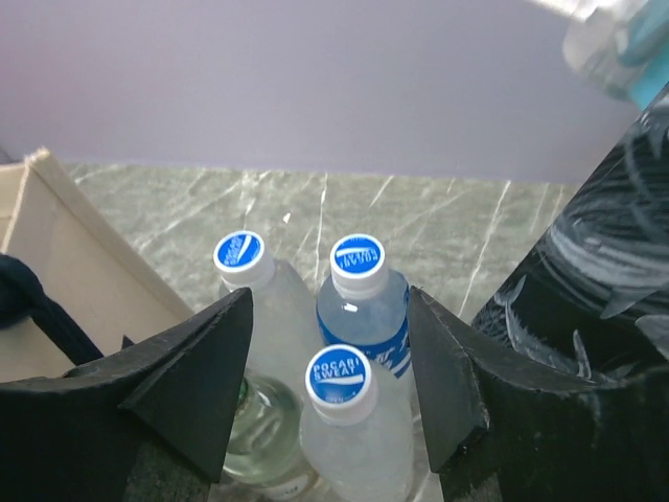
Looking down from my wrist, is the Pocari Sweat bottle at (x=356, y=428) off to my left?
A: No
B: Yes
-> A
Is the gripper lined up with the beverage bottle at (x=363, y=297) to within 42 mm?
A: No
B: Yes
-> A
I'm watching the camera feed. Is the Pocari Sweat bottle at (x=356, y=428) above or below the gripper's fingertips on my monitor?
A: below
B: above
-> A
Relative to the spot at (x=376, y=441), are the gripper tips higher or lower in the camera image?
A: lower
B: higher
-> B
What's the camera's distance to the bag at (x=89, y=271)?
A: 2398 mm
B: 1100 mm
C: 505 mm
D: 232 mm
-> D
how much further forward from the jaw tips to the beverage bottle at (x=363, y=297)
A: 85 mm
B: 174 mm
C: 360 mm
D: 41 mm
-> D
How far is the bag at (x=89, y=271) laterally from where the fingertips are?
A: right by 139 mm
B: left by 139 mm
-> B
